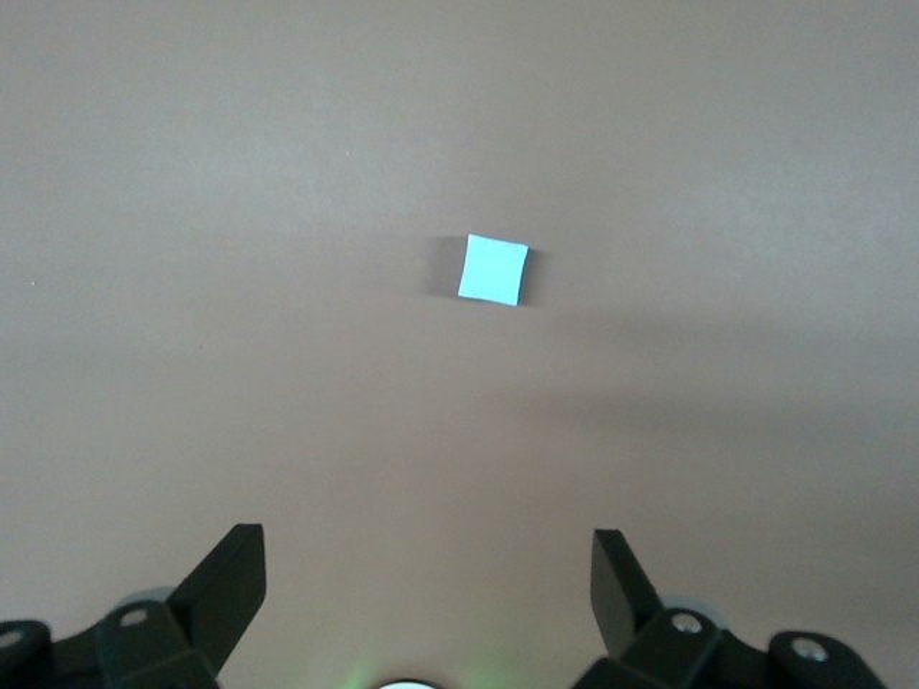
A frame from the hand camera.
lateral gap from the gripper to the blue block	right: 3.8 cm
sensor-to-blue block distance	54.3 cm
wrist image vertical delta from the gripper axis to the blue block	up: 10.5 cm
